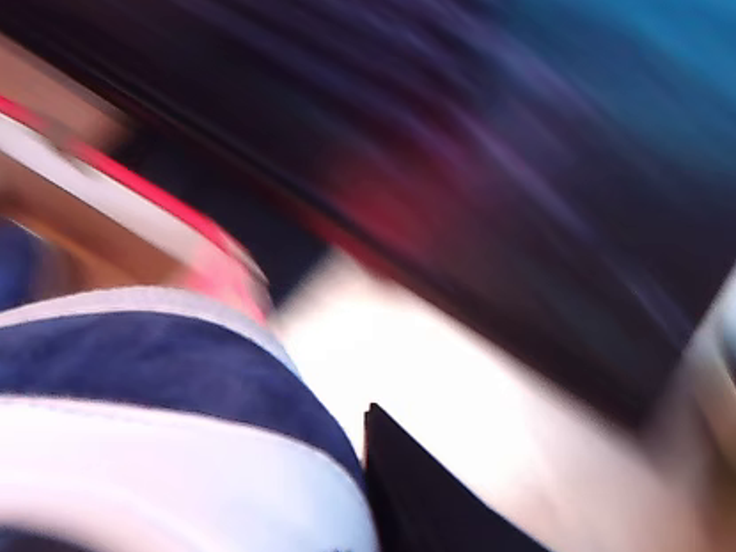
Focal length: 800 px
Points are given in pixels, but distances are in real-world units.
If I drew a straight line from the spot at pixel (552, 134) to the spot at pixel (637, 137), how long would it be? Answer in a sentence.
Going straight from the spot at pixel (552, 134) to the spot at pixel (637, 137) covers 2.6 centimetres.
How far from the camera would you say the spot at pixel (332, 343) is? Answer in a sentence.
The spot at pixel (332, 343) has a depth from the camera of 44.9 centimetres.
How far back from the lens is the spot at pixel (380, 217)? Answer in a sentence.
The distance from the camera to the spot at pixel (380, 217) is 32.4 centimetres.
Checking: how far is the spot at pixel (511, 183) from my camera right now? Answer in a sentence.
The spot at pixel (511, 183) has a depth from the camera of 27.1 centimetres.
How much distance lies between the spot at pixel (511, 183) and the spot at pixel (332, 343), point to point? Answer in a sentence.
A straight line from the spot at pixel (511, 183) to the spot at pixel (332, 343) would be 20.3 centimetres long.
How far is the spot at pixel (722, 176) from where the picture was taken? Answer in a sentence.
From the lens, the spot at pixel (722, 176) is about 22.4 centimetres away.
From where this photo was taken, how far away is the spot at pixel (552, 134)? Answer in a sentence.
Looking through the camera, the spot at pixel (552, 134) is about 24.9 centimetres away.
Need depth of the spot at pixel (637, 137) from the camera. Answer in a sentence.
In this image, the depth of the spot at pixel (637, 137) is roughly 23.1 centimetres.
